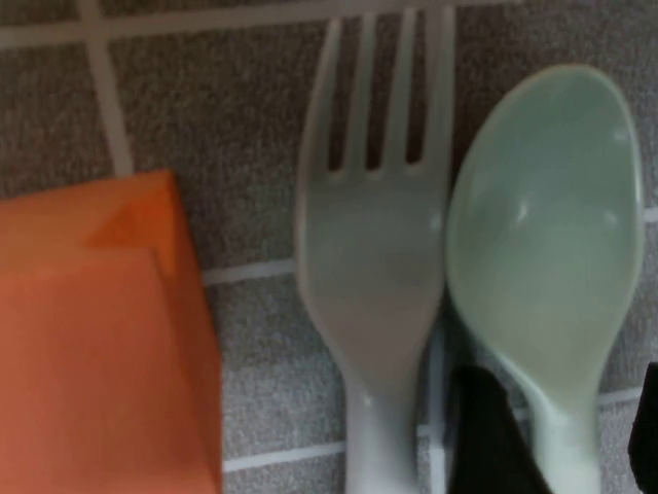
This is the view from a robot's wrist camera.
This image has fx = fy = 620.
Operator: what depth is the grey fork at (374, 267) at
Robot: 119 mm
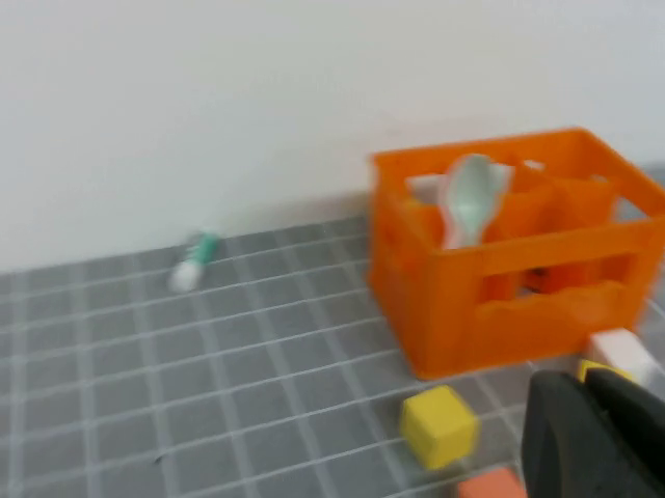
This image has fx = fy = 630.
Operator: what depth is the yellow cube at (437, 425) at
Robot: 409 mm
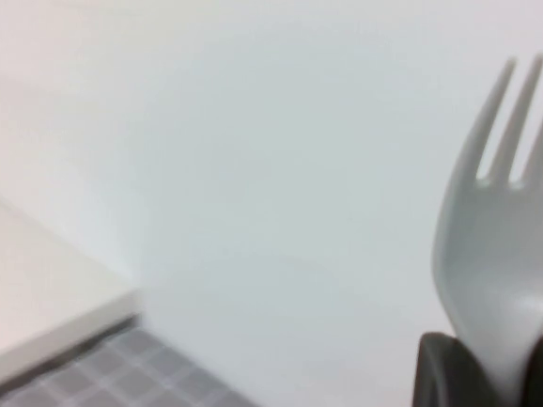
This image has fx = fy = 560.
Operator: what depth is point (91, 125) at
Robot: 503 mm
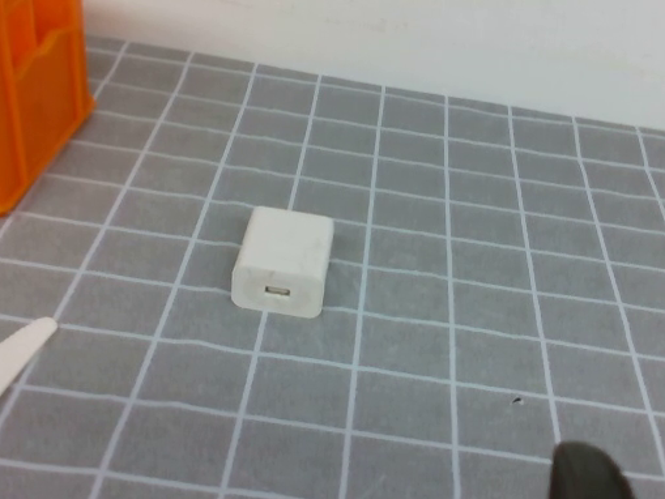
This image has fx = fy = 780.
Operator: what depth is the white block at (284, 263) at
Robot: 390 mm
